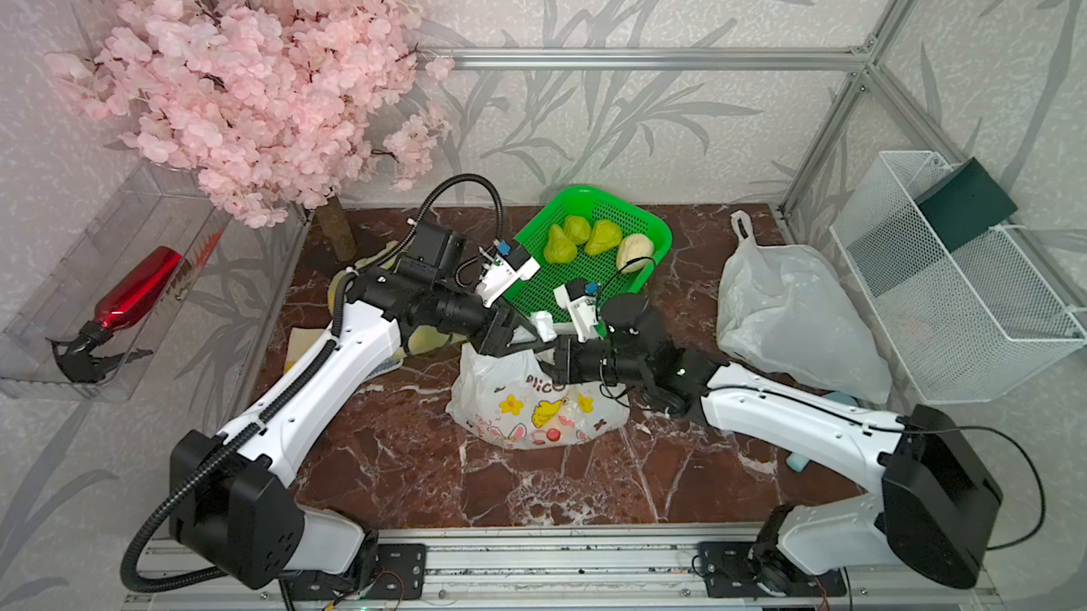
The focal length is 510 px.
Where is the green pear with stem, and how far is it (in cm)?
(558, 250), 107.1 cm
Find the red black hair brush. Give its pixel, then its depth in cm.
(78, 357), 59.6 cm
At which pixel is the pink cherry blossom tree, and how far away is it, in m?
(276, 77), 0.732 m
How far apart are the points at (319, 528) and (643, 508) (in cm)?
49.9
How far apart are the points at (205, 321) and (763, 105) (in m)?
1.169
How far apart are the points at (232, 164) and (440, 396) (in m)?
0.509
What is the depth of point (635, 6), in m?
0.915
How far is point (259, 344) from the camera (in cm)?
105.2
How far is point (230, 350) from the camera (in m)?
0.998
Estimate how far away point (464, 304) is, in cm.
65.4
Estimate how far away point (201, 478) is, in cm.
39.3
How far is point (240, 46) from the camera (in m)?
0.602
